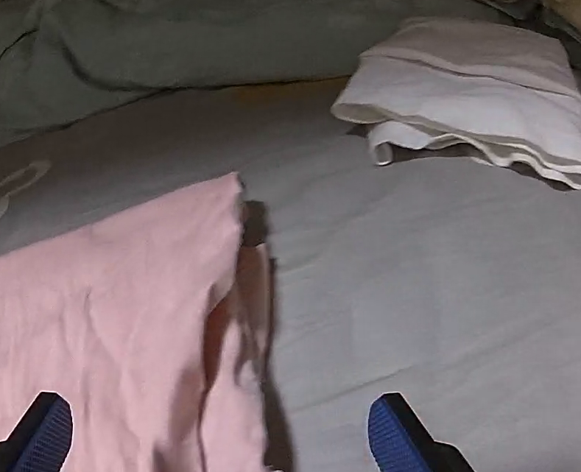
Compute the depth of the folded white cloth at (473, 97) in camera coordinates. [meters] 0.278 m.
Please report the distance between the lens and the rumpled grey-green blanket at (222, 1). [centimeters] 46.5 cm.
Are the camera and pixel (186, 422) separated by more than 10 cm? Yes.
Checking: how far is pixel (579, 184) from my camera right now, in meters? 0.242 m.
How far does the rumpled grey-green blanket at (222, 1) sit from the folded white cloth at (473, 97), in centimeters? 32.1 cm.
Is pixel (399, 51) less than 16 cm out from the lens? No.
